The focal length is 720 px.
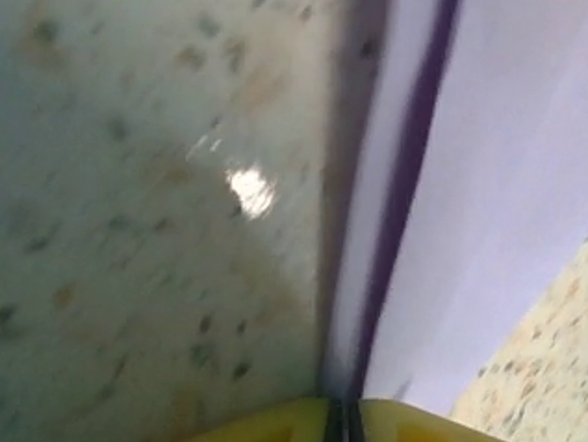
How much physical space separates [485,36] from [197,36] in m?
0.036

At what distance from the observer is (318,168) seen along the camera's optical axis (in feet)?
0.255

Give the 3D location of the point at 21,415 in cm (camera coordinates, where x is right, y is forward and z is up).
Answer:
(-2.5, 7.0, -1.8)

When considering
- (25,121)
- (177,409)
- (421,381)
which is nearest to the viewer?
(25,121)

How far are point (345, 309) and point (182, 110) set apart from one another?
0.035 metres

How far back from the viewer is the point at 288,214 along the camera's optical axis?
78mm

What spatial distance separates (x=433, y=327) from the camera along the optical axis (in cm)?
10.1

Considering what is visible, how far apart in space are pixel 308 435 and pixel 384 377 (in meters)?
0.022

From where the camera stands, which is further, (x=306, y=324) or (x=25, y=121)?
(x=306, y=324)

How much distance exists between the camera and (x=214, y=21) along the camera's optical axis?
0.209 feet

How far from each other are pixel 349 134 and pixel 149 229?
0.024 meters

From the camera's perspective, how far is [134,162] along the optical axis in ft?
0.214

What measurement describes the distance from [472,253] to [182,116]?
50 mm

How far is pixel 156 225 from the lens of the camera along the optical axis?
6.9cm

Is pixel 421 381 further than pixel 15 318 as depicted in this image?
Yes

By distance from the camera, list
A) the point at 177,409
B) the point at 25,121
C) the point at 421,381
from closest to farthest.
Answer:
the point at 25,121 → the point at 177,409 → the point at 421,381

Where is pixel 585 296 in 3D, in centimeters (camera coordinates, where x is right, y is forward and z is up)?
(5.1, 12.4, -1.3)

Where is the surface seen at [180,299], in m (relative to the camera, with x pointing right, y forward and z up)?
(-0.011, 0.075, -0.008)

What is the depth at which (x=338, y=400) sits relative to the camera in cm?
8.8

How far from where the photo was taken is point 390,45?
0.075 m

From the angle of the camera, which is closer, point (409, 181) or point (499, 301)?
point (409, 181)

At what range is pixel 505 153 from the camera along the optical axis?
9.4 cm
